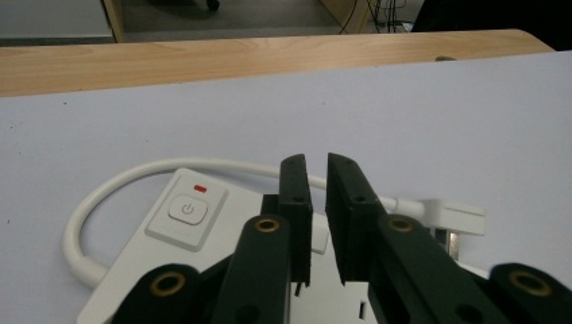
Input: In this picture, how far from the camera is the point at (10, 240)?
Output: Approx. 0.150 meters
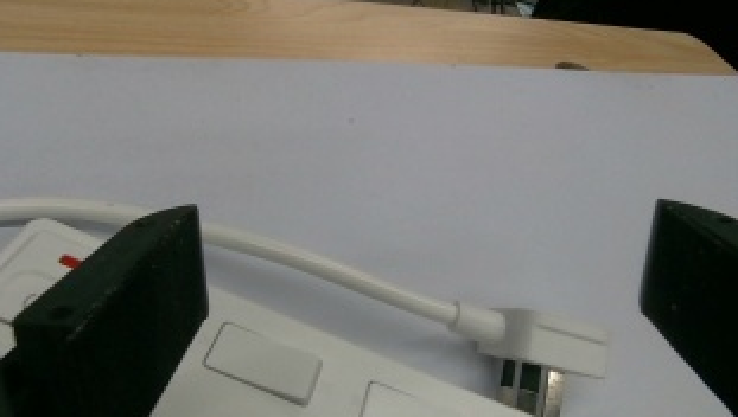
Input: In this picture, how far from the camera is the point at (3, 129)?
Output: Approx. 0.189 meters
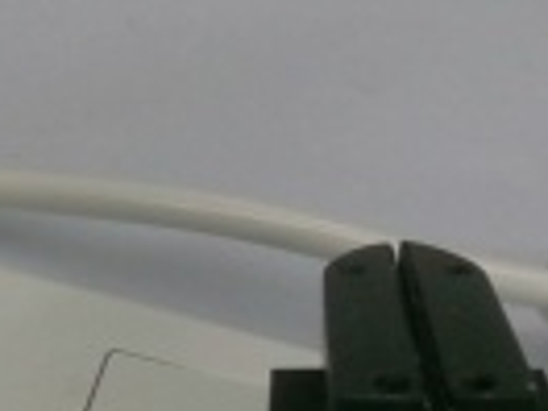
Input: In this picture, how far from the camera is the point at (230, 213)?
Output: Approx. 0.151 meters
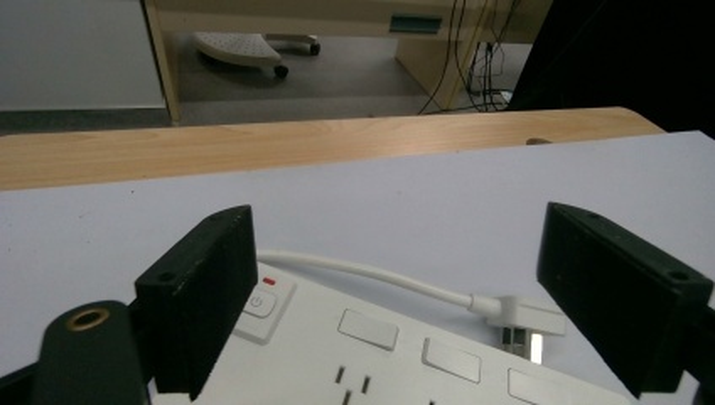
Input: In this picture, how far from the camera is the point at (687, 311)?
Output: Approx. 0.062 meters
